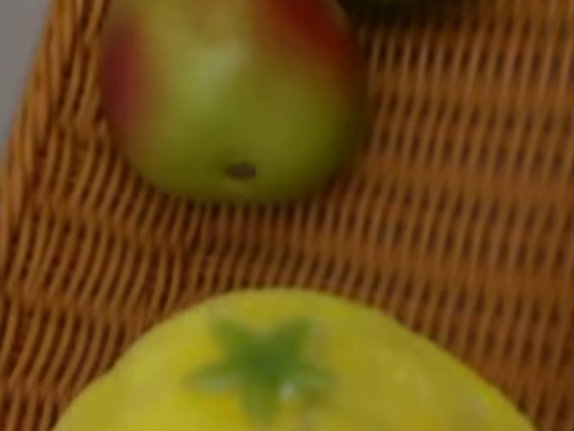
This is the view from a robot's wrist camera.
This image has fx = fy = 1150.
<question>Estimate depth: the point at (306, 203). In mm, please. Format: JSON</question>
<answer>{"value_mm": 322}</answer>
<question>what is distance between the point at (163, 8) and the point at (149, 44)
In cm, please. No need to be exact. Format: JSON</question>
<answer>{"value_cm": 1}</answer>
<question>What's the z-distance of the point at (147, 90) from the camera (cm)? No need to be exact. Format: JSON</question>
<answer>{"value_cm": 28}</answer>
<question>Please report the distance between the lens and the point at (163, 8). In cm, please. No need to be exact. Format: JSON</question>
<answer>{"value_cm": 28}</answer>
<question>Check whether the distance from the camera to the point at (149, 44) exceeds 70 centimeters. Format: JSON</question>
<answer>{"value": false}</answer>
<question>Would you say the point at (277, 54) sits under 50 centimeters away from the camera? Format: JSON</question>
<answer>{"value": true}</answer>
